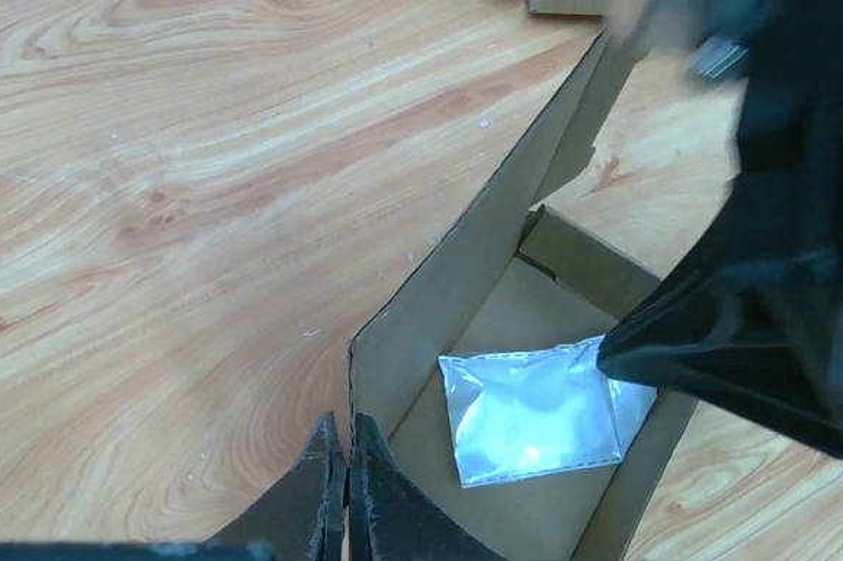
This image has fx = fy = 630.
How far should the jaws open to grab the white plastic packet located at column 544, row 417?
Answer:
About 4.5 cm
What's the z-distance of the white plastic packet located at column 544, row 417 from the camera?
Answer:
About 23.1 cm
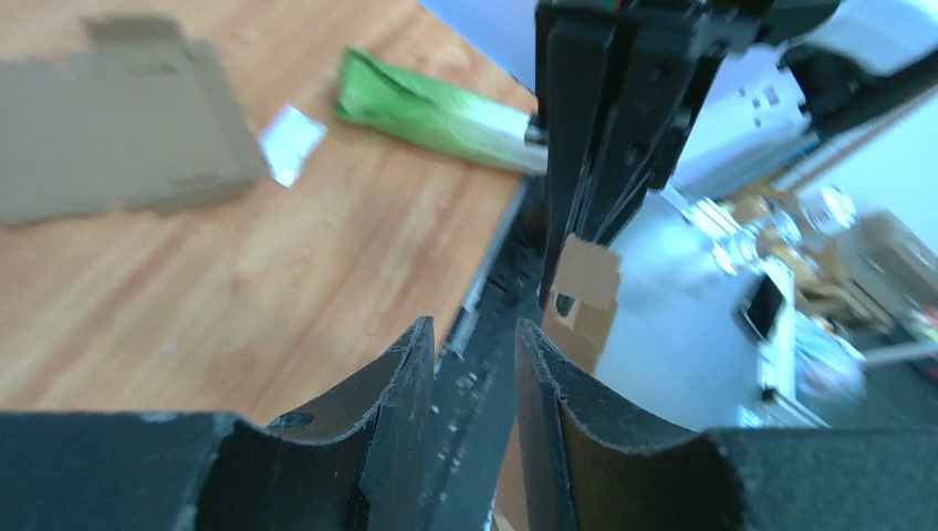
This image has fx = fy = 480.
How far should the jaws open to grab the small white scrap located at column 294, row 133?
Answer:
About 5.0 cm
What's the z-distance of the small white scrap located at column 294, row 133 from the camera?
Answer:
About 52.5 cm
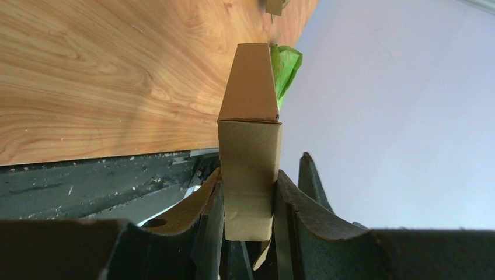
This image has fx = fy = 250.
How far should the jaws open to grab the paper box located at column 250, row 126?
Answer:
About 2.6 cm
What's the z-distance of the paper box located at column 250, row 126 from the camera?
Answer:
About 10.2 cm
